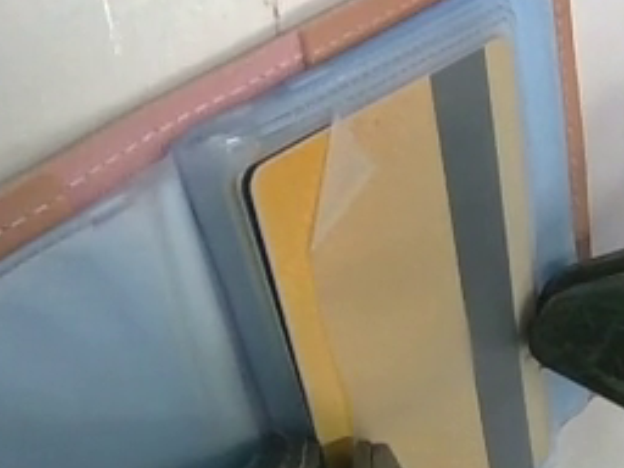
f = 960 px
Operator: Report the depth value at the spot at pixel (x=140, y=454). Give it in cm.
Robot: About 12.8 cm.
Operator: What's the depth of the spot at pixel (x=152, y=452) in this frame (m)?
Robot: About 0.129 m.
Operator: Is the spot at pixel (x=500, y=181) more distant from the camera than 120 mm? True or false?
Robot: True.
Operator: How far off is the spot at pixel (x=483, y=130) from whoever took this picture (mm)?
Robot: About 159 mm.
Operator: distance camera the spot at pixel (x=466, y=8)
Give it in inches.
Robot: About 6.1 in.
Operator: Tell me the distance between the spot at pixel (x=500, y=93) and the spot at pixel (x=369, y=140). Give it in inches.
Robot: About 1.2 in.
